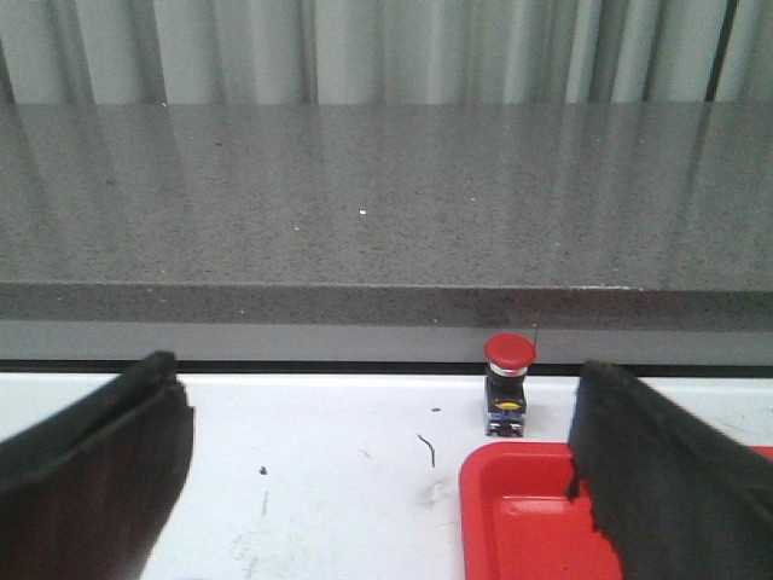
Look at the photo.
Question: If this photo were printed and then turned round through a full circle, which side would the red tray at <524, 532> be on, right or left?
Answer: Right.

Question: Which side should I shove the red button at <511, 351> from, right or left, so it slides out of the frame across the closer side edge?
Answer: Left.

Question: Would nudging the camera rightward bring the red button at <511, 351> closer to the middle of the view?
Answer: Yes.

